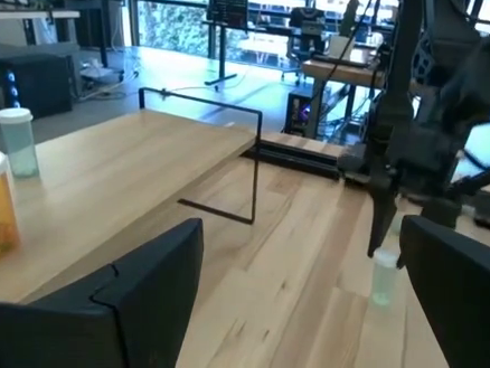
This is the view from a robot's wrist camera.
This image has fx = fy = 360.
[request] In which horizontal direction in the image must the small teal bottle at (15, 118) be moved to line up with the gripper?
[reply] right
[request] Is advancing the gripper 4 inches enough to take its fingertips past the small teal bottle at (15, 118)? True or false?
[reply] false
